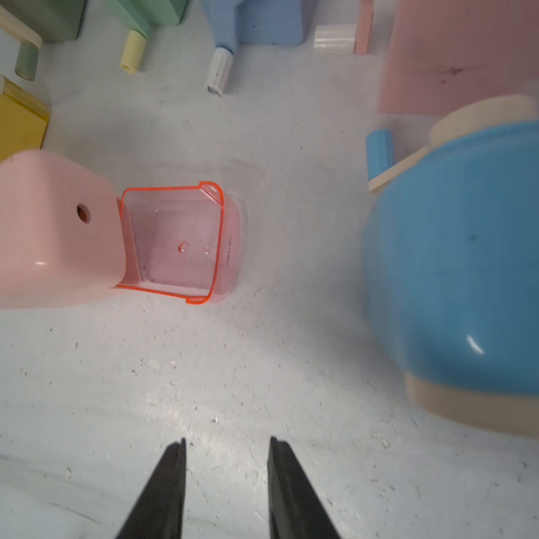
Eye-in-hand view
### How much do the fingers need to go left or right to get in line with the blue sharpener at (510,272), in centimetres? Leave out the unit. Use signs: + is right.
6.4

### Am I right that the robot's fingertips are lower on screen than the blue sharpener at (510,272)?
yes

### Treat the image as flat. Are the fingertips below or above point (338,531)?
above

